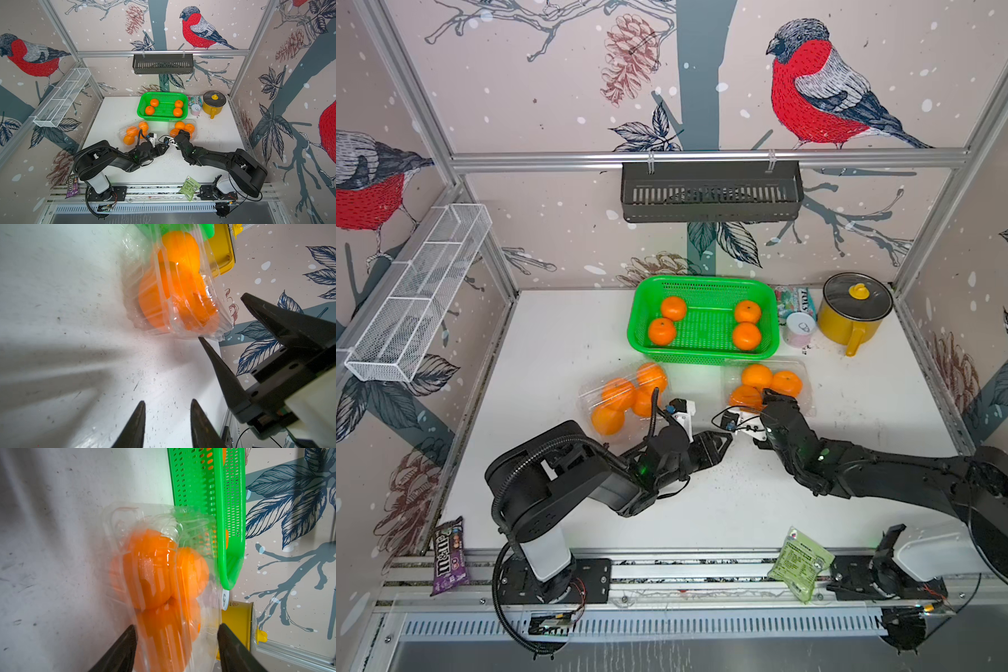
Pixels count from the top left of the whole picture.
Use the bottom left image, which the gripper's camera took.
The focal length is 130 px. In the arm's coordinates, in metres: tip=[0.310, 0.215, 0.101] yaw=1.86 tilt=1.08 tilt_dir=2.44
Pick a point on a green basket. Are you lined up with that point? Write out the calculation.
Green basket: pixel (229, 525)
Spot straight below the gripper: (113, 607)
Error right in the image: about 0.328 m
Error up in the image: about 0.160 m
Image right, in the arm's axes = (cos(yaw), sin(yaw)) = (cos(1.86), sin(1.86)) = (-0.285, 0.958)
Image up, in the arm's axes = (-sin(yaw), cos(yaw)) = (-0.958, -0.285)
Move = error right * image right + error up * image up = 0.328 * (-0.285, 0.958) + 0.160 * (-0.958, -0.285) = (-0.247, 0.269) m
New position = tip + move = (0.310, 0.215) + (-0.247, 0.269) = (0.063, 0.484) m
Distance to move = sqrt((-0.247)^2 + 0.269^2) = 0.365 m
Lined up (within 0.02 m)? 0.365 >= 0.02, so no
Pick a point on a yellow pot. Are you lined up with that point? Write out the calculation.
Yellow pot: pixel (237, 614)
Spot straight below the gripper: (113, 607)
Error right in the image: about 0.318 m
Error up in the image: about -0.085 m
Image right, in the arm's axes = (cos(yaw), sin(yaw)) = (cos(1.86), sin(1.86)) = (-0.285, 0.958)
Image up, in the arm's axes = (-sin(yaw), cos(yaw)) = (-0.958, -0.285)
Move = error right * image right + error up * image up = 0.318 * (-0.285, 0.958) + (-0.085) * (-0.958, -0.285) = (-0.009, 0.329) m
New position = tip + move = (0.310, 0.215) + (-0.009, 0.329) = (0.301, 0.544) m
Distance to move = sqrt((-0.009)^2 + 0.329^2) = 0.329 m
Lined up (within 0.02 m)? 0.329 >= 0.02, so no
